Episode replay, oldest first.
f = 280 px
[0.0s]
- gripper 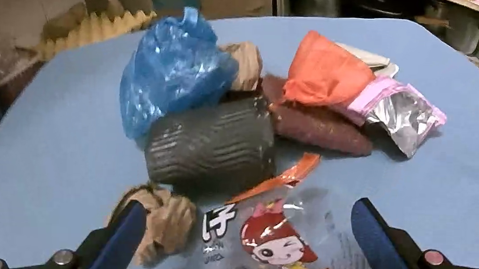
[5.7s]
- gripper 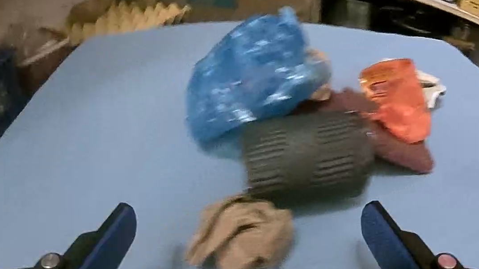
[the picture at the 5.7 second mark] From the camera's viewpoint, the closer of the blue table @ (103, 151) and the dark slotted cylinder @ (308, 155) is the dark slotted cylinder.
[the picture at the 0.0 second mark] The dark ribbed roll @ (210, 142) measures 7.3 centimeters across.
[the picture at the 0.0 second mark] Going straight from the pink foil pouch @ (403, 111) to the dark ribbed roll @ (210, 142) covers 14.2 centimeters.
